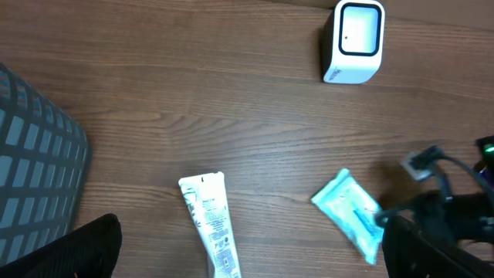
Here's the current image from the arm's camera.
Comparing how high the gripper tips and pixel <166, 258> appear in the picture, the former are higher.
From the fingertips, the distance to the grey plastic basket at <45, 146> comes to 27.8 centimetres.
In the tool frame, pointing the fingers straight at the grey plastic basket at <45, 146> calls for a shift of 21.8 centimetres to the left and 5.1 centimetres down.
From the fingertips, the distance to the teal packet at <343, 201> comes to 36.9 centimetres.
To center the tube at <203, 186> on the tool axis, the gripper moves 6.9 centimetres to the left and 16.3 centimetres down.
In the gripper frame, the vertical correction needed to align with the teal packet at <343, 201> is 20.5 centimetres down.
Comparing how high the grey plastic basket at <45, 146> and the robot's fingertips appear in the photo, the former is higher.
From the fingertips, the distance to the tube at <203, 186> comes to 30.2 centimetres.
